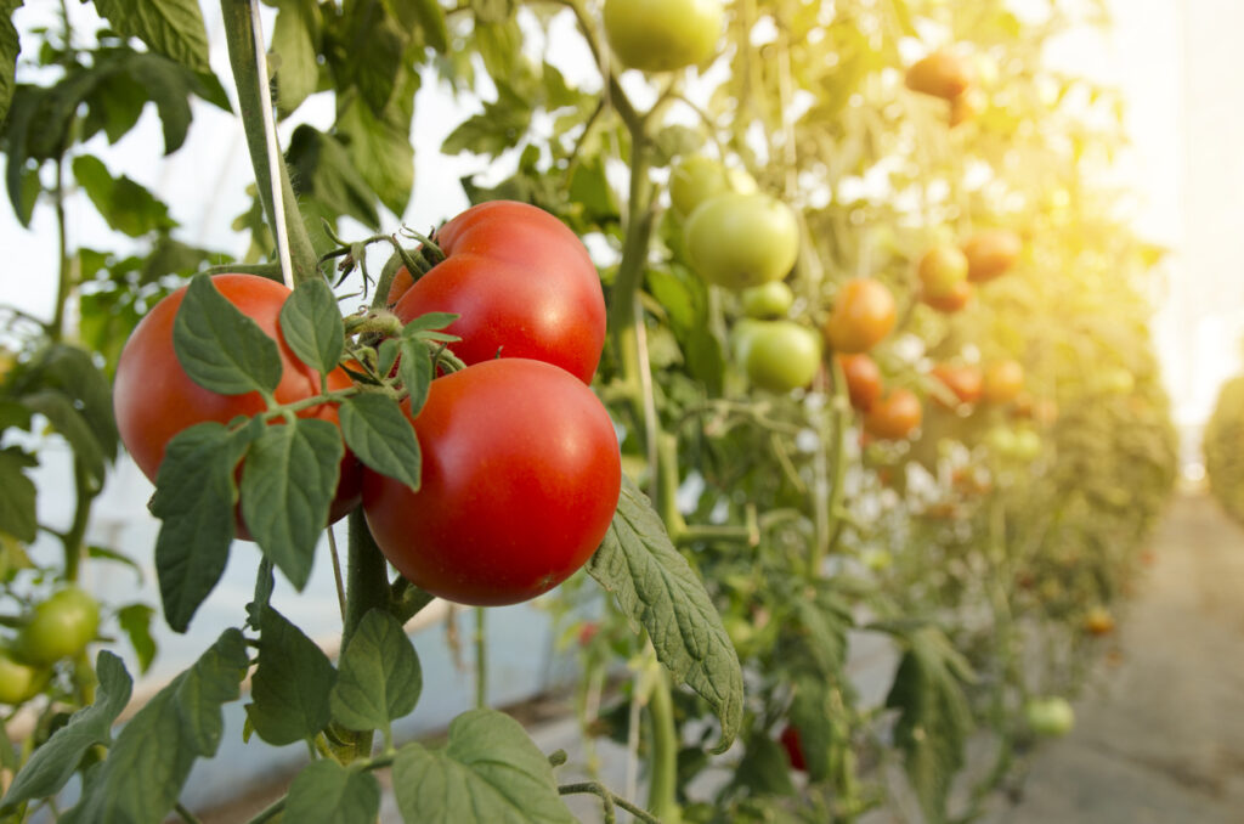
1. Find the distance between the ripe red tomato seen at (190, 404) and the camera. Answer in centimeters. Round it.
25 centimetres
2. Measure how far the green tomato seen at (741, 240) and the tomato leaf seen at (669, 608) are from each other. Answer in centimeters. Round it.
38 centimetres
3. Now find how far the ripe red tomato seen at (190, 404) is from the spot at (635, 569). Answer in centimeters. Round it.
14 centimetres
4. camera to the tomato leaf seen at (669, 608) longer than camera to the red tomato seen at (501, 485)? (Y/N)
Y
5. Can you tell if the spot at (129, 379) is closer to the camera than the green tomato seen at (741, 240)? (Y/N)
Y
